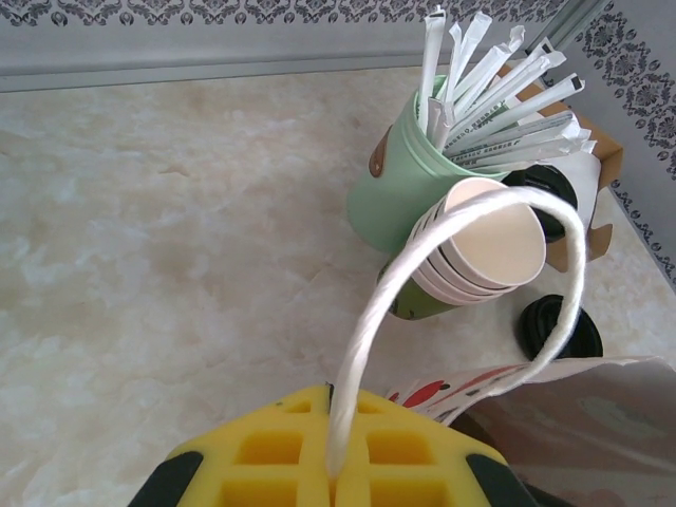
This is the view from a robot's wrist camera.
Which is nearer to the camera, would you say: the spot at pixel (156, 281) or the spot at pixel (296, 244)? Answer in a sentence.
That's the spot at pixel (156, 281).

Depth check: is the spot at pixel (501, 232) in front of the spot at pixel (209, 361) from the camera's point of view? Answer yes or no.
Yes.

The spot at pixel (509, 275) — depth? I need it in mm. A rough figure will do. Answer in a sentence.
The camera is 290mm from the spot at pixel (509, 275).

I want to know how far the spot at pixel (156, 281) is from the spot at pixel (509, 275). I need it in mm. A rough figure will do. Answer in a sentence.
My estimate is 292mm.

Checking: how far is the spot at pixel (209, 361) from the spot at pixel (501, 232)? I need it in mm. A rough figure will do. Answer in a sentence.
The distance is about 260mm.

